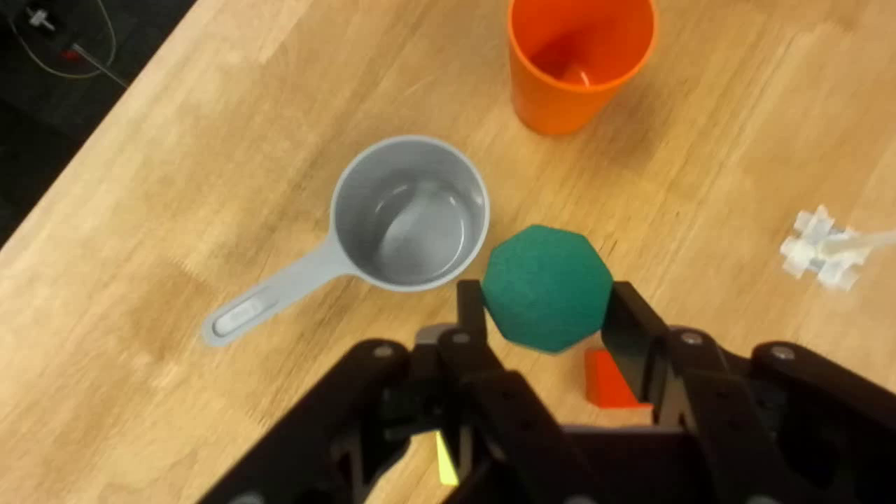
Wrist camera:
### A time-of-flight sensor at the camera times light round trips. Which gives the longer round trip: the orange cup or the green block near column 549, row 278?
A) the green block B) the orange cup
B)

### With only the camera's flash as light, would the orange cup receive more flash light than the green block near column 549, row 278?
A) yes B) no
B)

